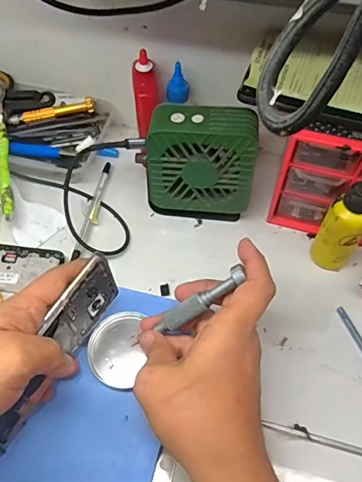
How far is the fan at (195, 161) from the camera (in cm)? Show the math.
Edge pixels: (201, 106), (201, 218)
Real span: about 10.8 cm
Apparent span = 218 - 106 = 112 px
Focal length: about 450 px
Distance from the camera = focal length * real span / apparent span = 450 * 10.8 / 112 = 43.4 cm
